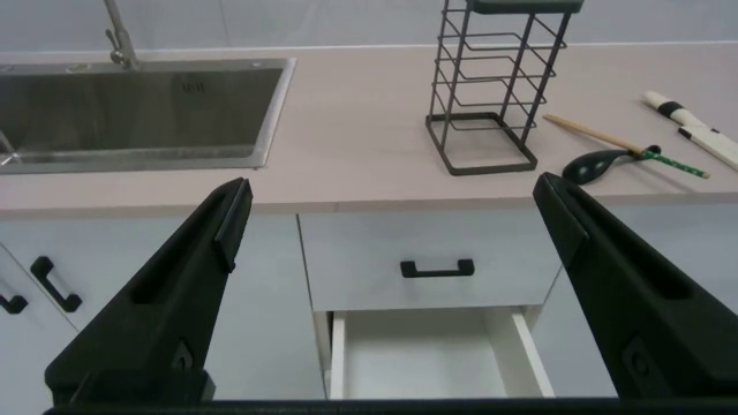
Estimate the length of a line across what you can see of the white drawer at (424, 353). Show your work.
Actual size ≈ 31.8 cm
Edge pixels: (332, 355), (536, 352)
Size in the image = √((536 − 332)² + (355 − 352)²) = 204 px
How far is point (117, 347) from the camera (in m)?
0.069
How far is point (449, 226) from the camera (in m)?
0.486
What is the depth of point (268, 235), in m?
0.481
